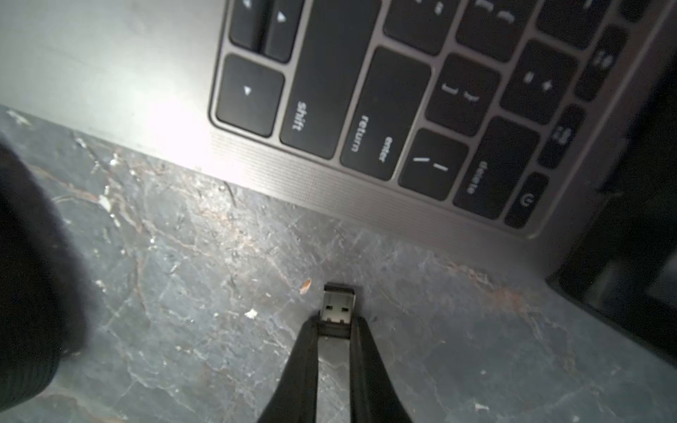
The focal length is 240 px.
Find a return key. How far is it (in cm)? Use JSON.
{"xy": [370, 121], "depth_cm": 7.0}
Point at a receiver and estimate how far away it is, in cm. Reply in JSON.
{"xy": [339, 307], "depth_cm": 9.2}
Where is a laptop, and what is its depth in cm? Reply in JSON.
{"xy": [109, 73], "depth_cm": 7.0}
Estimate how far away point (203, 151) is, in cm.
7.1
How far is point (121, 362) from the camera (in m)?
0.101
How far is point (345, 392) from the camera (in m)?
0.106
